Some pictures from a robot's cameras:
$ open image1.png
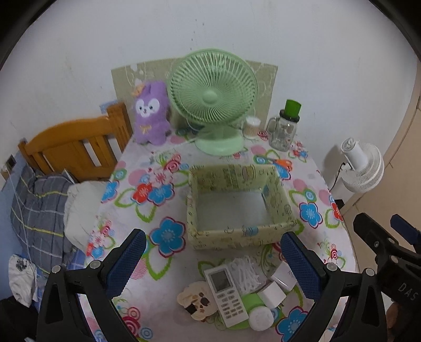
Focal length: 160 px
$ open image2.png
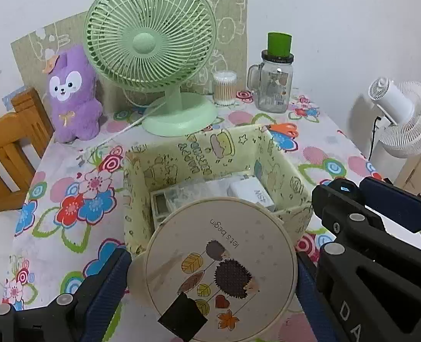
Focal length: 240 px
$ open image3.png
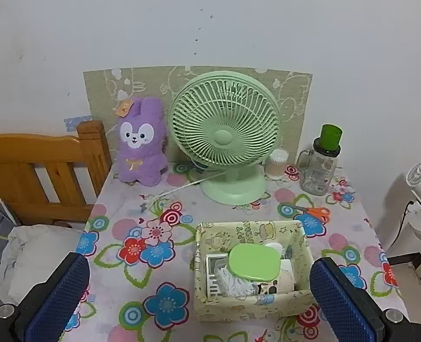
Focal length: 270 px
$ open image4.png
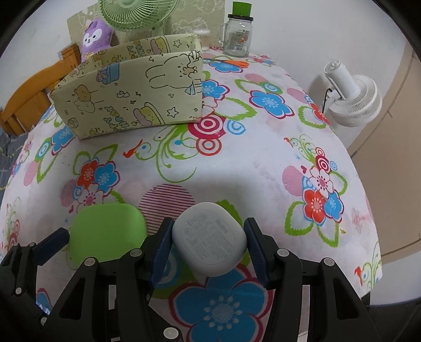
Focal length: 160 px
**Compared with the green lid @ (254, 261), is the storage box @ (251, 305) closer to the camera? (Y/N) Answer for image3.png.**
Y

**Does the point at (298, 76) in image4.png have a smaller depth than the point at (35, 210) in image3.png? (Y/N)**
Y

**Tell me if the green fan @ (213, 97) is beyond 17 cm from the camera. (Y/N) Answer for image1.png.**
Y

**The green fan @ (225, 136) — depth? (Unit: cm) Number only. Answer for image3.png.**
48.4

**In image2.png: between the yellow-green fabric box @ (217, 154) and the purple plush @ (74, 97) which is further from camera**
purple plush

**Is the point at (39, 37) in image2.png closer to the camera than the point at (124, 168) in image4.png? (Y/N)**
N

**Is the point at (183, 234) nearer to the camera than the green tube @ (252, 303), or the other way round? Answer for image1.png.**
green tube @ (252, 303)

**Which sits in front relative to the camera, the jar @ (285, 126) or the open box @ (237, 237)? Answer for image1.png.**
open box

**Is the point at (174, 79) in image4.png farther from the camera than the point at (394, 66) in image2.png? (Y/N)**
N

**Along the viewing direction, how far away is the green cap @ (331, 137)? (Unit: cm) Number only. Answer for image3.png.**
58.0

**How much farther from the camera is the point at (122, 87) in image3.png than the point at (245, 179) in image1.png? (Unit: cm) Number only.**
26.8

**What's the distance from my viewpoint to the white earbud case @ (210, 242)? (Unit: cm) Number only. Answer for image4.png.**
9.7

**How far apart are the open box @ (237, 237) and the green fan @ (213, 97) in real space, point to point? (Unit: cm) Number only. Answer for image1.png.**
29.1

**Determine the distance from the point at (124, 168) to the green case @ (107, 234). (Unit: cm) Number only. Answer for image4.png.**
7.6

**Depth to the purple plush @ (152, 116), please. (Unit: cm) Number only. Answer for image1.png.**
47.0

